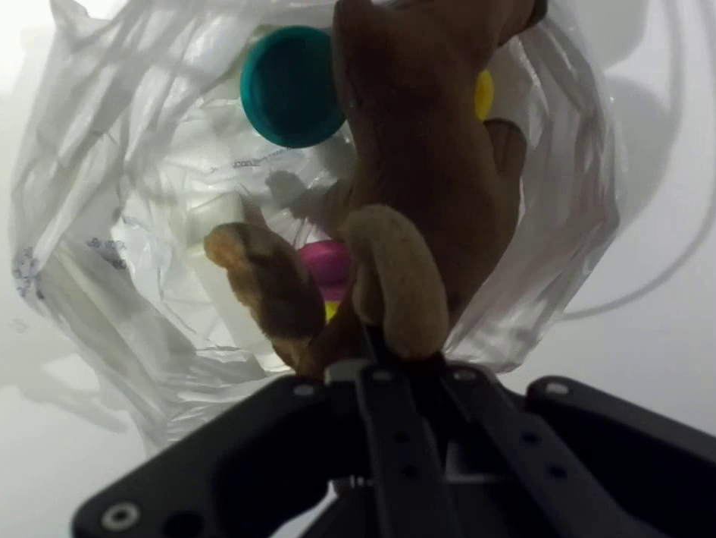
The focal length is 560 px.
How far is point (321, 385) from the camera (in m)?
0.123
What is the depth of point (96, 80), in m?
0.240
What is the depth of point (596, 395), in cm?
11.8
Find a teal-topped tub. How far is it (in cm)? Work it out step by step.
Location: (293, 88)
Endpoints: (278, 28), (300, 148)
Size in pixels = sqrt((300 - 278)**2 + (148 - 28)**2) = 122 px
Physical size ~ 4.9 cm
Distance from the camera = focal length * physical size / size in pixels = 560 * 4.9 / 122 = 22.5 cm
